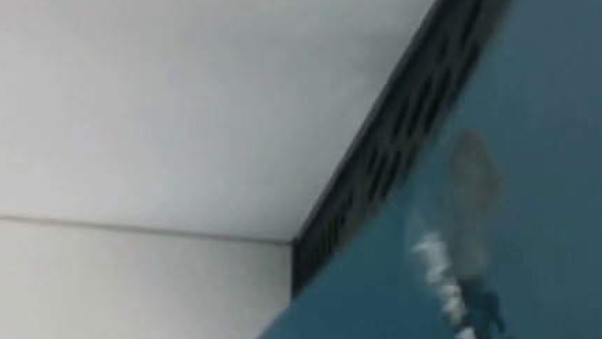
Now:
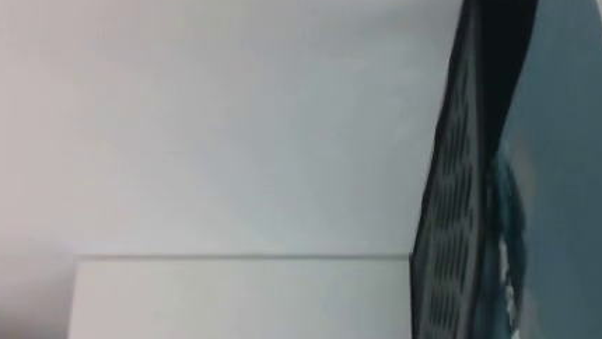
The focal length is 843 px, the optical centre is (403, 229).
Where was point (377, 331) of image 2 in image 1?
[246, 314]
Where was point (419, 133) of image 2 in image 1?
[353, 92]
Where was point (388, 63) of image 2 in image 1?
[351, 2]
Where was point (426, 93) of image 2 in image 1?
[379, 44]
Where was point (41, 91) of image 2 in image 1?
out of view
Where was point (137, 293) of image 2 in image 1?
out of view
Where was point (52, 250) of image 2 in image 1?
out of view
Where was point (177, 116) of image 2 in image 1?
[78, 29]
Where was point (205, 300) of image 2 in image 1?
[44, 264]
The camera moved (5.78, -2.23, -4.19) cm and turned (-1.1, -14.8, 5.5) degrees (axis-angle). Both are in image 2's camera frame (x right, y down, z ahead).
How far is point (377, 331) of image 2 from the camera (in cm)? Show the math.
Same point in image 1: (246, 314)
Lens distortion: small
Corrected for the turn = (246, 314) rotated by (1.1, 14.8, -5.5) degrees = (473, 301)
Shift in x = 473 − 377 = 96 px
Pixels from centre = 473 − 403 = 70 px
Depth = (focal length × move right − pixels from centre × move ahead) ÷ shift = (843 × 5.78 − 70 × (-4.19)) ÷ 96 = (4872.54 − (-293.3)) ÷ 96 = 5165.84 ÷ 96 = 53.8 cm
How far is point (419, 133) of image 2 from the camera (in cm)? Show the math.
Same point in image 1: (353, 92)
Lens distortion: small
Corrected for the turn = (353, 92) rotated by (1.1, 14.8, -5.5) degrees = (559, 68)
Shift in x = 559 − 419 = 140 px
Pixels from centre = 559 − 403 = 156 px
Depth = (focal length × move right − pixels from centre × move ahead) ÷ shift = (843 × 5.78 − 156 × (-4.19)) ÷ 140 = (4872.54 − (-653.64)) ÷ 140 = 5526.18 ÷ 140 = 39.5 cm
